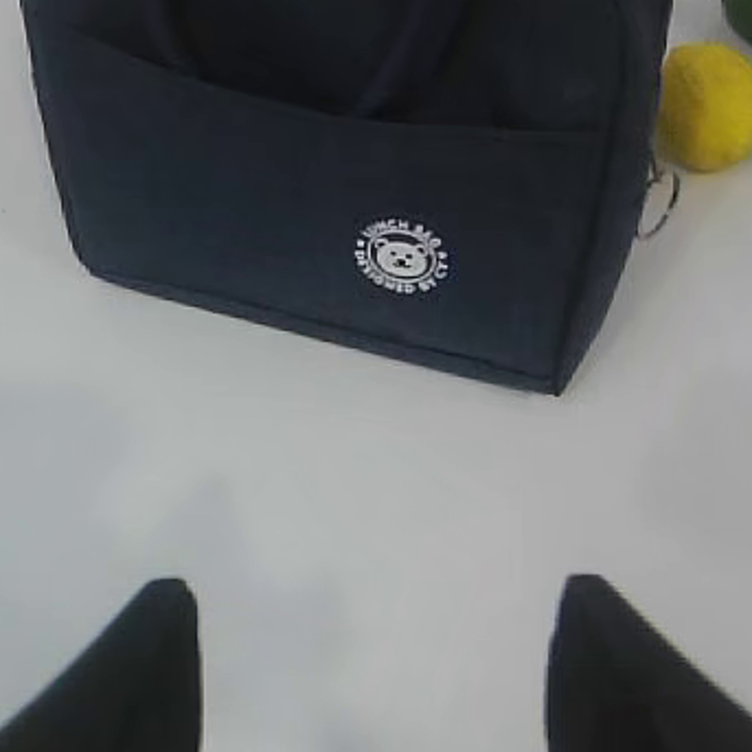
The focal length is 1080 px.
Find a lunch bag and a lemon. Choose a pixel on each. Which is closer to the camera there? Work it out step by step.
Lunch bag: pixel (343, 99), depth ≈ 35.1 cm
Lemon: pixel (715, 106), depth ≈ 48.5 cm
Compare the depths: 35.1 < 48.5
Closer: lunch bag
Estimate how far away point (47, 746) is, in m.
0.083
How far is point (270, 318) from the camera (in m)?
0.451
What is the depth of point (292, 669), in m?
0.365
